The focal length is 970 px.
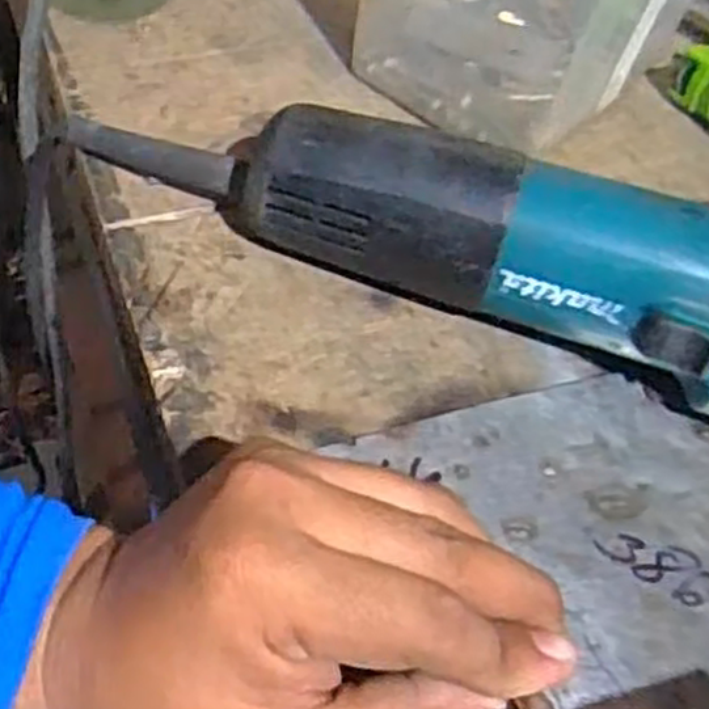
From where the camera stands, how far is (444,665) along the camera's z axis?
0.248 meters

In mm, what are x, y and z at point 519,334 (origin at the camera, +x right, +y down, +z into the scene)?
(66, -9, 403)

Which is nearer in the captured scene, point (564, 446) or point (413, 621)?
point (413, 621)

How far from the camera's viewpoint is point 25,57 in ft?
1.585

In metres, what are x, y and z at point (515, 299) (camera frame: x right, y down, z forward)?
(0.060, -0.021, 0.372)

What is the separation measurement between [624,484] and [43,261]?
0.335 m

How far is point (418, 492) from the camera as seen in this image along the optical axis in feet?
0.930

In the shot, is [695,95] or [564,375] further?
[695,95]

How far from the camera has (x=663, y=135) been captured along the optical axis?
0.495m

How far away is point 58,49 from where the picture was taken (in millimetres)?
467

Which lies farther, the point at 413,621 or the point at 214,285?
the point at 214,285

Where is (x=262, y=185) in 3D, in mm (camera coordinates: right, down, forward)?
(-36, -66, 372)

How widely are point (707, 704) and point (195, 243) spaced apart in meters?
0.246

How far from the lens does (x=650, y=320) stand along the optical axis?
357 mm

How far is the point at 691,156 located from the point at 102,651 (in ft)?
1.211

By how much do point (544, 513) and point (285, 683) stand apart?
136mm

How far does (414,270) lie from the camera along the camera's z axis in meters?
0.379

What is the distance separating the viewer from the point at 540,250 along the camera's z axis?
1.177ft

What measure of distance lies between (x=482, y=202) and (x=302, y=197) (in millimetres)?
68

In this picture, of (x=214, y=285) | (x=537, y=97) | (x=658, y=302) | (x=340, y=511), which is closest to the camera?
(x=340, y=511)

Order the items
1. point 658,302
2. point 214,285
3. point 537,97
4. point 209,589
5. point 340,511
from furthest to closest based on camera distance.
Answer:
point 537,97 > point 214,285 > point 658,302 > point 340,511 > point 209,589

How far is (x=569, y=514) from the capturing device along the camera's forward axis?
0.355 m

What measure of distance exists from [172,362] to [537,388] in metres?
0.142
